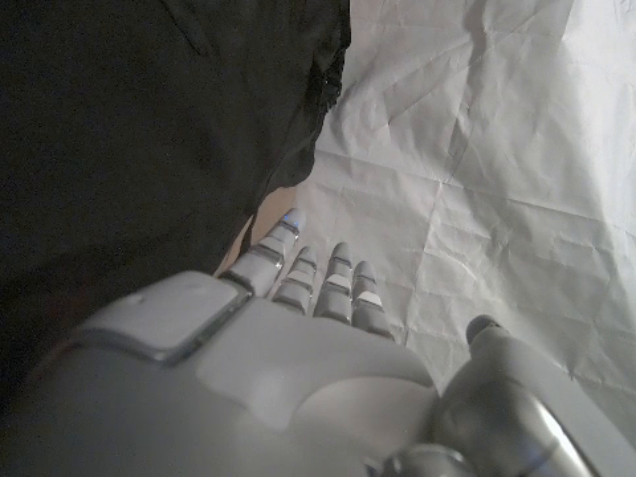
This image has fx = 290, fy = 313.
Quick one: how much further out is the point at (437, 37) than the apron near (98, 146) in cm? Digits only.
36.2
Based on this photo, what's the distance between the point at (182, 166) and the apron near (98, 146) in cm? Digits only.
5.8
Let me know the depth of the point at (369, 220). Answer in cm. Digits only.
51.5
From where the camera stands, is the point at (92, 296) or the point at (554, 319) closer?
point at (92, 296)
